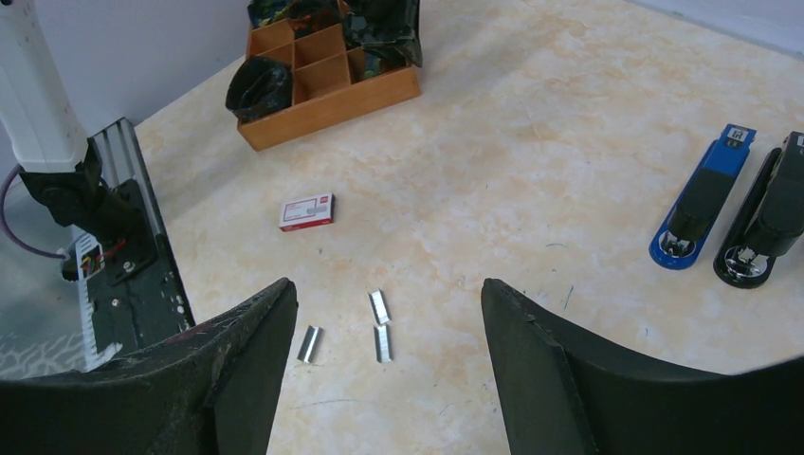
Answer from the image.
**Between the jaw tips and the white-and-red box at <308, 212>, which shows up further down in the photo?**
the jaw tips

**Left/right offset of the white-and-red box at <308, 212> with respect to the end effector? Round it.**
left: 11 cm

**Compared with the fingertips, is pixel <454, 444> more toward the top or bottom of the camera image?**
bottom

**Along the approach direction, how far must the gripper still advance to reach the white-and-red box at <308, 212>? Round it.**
26 cm

